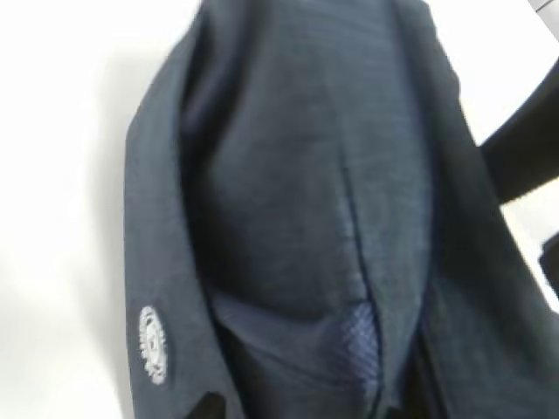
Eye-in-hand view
1. What depth does the camera see the point at [116, 340] at, in cm? Roughly is fine. Number only.
27
2. What depth does the camera see the point at [10, 357] at, in cm? Roughly is fine. Number only.
24
3. What depth does the camera see the point at [465, 74] at, in cm? Roughly is fine. Number only.
49
4. What depth does the camera see the point at [38, 165] at, in cm? Roughly is fine. Number only.
28
5. What depth does the camera see the point at [93, 268] at, in cm? Roughly is fine. Number only.
27
